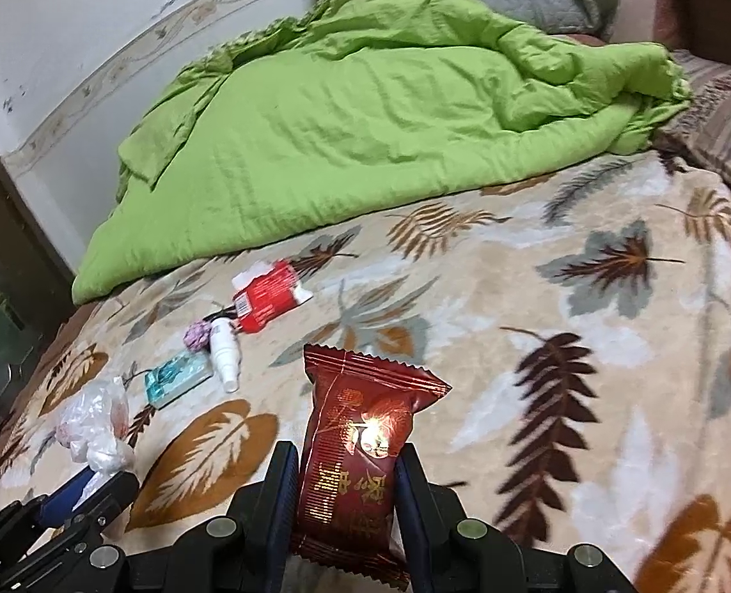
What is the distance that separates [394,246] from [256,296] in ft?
0.578

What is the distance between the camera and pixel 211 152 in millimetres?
648

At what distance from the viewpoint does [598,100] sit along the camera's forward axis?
1.568 feet

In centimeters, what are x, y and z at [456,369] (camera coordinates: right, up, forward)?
(6.7, -5.2, 27.9)

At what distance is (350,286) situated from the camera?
421 millimetres

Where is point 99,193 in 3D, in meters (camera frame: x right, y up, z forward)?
(-0.835, 0.362, 1.022)

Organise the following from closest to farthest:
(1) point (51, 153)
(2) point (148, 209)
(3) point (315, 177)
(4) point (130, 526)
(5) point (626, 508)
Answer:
1. (5) point (626, 508)
2. (4) point (130, 526)
3. (3) point (315, 177)
4. (2) point (148, 209)
5. (1) point (51, 153)

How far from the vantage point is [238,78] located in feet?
2.270

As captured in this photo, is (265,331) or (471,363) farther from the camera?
(265,331)

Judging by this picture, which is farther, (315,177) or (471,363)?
(315,177)

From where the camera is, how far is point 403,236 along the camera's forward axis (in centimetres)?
48.9

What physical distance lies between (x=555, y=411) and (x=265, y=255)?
488mm

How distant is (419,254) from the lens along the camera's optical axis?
0.439 meters

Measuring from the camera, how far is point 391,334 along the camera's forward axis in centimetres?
34.2

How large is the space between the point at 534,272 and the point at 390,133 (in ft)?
1.243

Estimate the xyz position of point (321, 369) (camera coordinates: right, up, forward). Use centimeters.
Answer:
(-1.4, -2.3, 12.5)

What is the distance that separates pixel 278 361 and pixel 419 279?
0.162 metres

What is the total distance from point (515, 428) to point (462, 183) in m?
0.398

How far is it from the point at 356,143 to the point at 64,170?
1.024 m

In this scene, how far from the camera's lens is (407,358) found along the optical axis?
0.307 meters

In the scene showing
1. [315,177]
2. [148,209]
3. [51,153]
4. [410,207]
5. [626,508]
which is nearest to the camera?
[626,508]

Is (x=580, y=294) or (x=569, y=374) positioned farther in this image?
(x=580, y=294)

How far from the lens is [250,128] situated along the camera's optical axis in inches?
25.57
